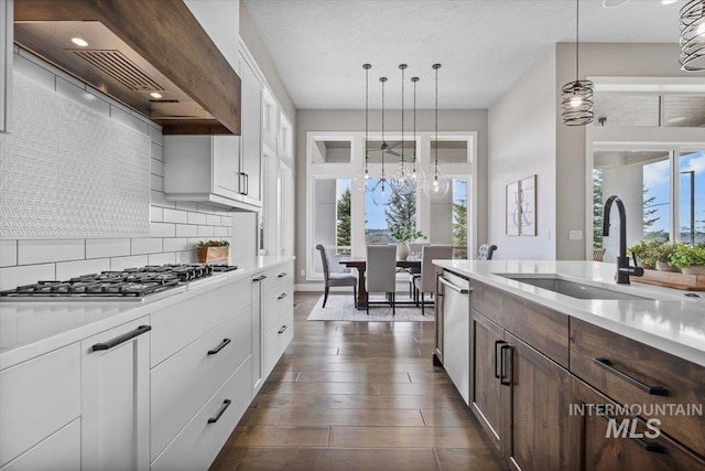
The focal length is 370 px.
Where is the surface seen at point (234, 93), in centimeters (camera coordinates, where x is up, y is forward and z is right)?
(85, 222, -71)

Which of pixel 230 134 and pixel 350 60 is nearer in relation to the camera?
pixel 230 134

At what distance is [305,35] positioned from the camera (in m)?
4.38

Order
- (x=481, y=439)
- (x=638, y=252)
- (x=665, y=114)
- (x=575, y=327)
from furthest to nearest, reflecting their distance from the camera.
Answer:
(x=665, y=114)
(x=481, y=439)
(x=638, y=252)
(x=575, y=327)

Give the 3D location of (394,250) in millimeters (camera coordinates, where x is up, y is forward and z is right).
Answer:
(-207, 4992, 569)

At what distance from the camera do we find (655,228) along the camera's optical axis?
4879 millimetres

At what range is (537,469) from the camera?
1.29 meters

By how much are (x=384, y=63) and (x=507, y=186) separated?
2749 millimetres

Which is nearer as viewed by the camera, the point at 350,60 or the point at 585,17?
the point at 585,17

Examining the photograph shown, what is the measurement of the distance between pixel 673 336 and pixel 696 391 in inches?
3.8

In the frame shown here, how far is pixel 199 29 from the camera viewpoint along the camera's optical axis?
1716 mm

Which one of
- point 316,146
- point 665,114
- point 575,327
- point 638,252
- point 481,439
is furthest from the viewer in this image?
point 316,146

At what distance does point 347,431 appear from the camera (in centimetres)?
202

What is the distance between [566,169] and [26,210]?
501 centimetres

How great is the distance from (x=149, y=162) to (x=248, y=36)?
2490mm

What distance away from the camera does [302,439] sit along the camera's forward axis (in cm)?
194

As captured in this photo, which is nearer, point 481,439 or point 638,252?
point 638,252

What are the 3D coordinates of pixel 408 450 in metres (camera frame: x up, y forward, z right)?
(-1.07, 1.85, 0.28)

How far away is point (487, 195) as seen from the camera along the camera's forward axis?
22.7 feet

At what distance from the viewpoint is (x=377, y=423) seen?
2.11 m

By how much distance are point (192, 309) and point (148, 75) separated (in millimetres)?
929

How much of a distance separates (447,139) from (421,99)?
100 cm

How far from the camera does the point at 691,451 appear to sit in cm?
70
